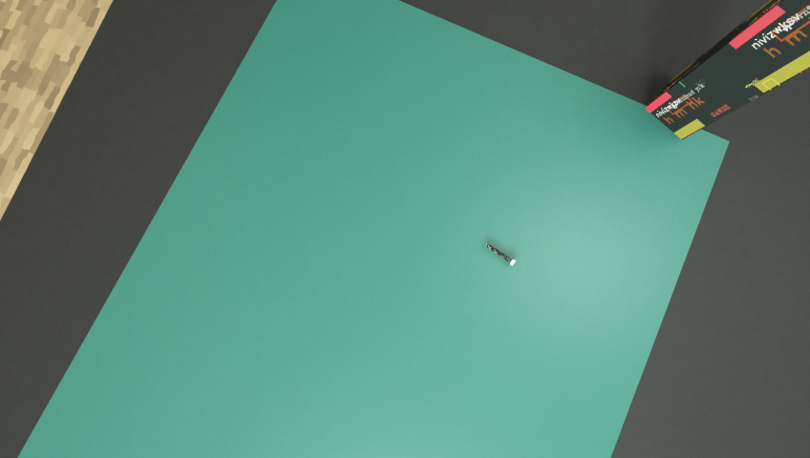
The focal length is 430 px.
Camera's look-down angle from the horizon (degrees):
81°
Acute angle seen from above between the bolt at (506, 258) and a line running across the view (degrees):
35°
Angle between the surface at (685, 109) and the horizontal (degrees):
90°
